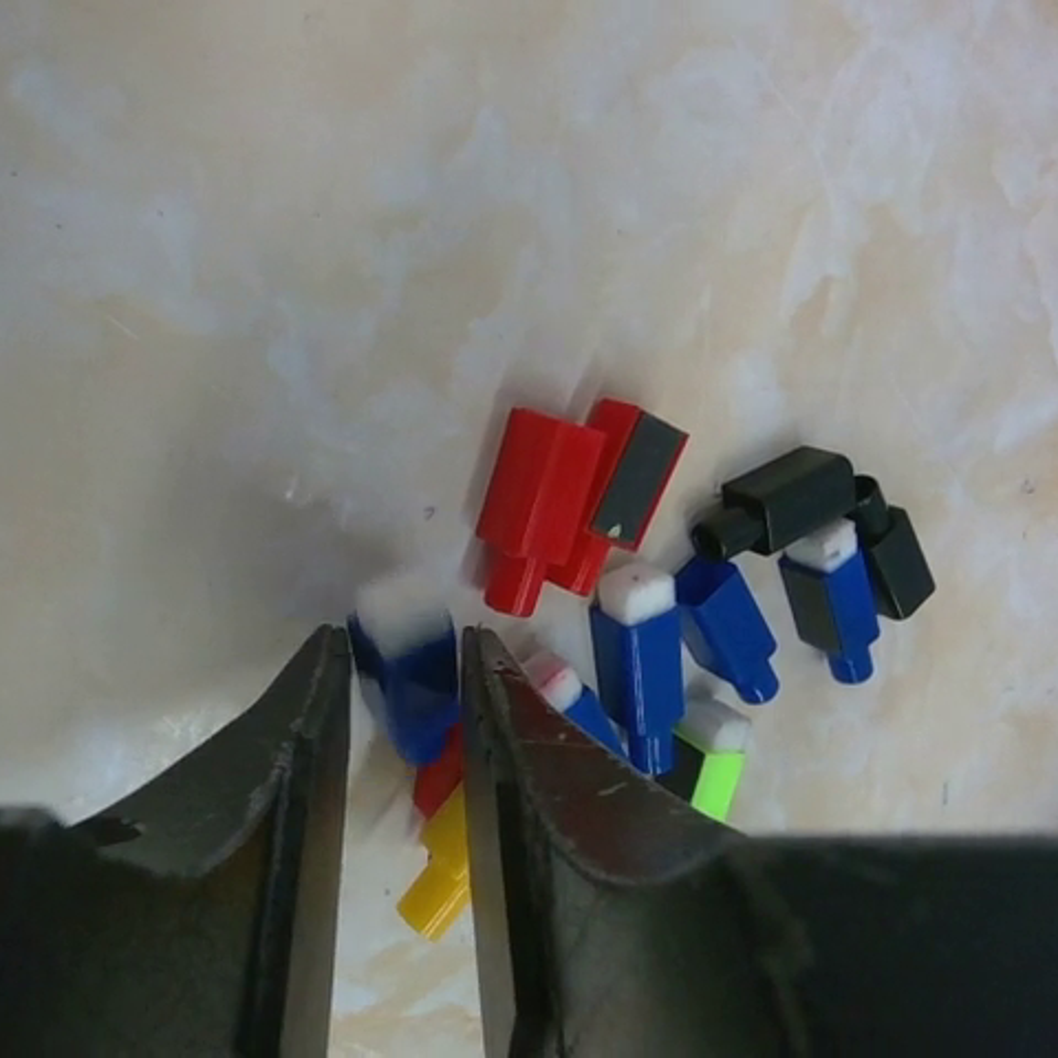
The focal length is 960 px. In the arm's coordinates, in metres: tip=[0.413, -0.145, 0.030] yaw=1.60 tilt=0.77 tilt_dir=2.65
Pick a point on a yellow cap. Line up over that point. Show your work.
Yellow cap: at (437, 898)
Going straight down, the gripper lands at: (400, 650)
Gap right in the picture ≈ 0.003 m
Gap up in the picture ≈ -0.041 m
Picture right, in the arm's axes = (cos(yaw), sin(yaw)) = (cos(1.60), sin(1.60)) = (-0.029, 1.000)
Picture up, in the arm's axes = (-sin(yaw), cos(yaw)) = (-1.000, -0.029)
Move = gap right × picture right + gap up × picture up = 0.003 × (-0.029, 1.000) + (-0.041) × (-1.000, -0.029) = (0.041, 0.004) m
Target = tip + move = (0.413, -0.145) + (0.041, 0.004) = (0.454, -0.141) m
Length of the move = √(0.041² + 0.004²) = 0.041 m
Lined up to begin with (within 0.02 m)? 0.041 ≥ 0.02, so no
